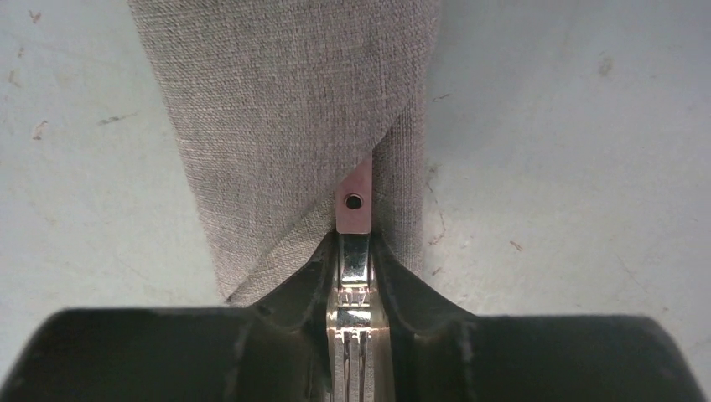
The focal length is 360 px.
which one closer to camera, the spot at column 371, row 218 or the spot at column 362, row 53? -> spot at column 362, row 53
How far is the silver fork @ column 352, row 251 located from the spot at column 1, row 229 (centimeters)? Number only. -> 16.8
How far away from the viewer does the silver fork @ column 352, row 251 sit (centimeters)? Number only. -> 13.2
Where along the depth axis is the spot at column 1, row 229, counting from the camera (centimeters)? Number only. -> 16.7
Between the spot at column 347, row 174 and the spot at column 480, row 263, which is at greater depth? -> spot at column 480, row 263
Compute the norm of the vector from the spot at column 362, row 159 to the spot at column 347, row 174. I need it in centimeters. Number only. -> 0.7
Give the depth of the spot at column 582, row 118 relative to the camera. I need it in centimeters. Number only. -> 13.1
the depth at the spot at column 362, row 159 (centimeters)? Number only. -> 12.1
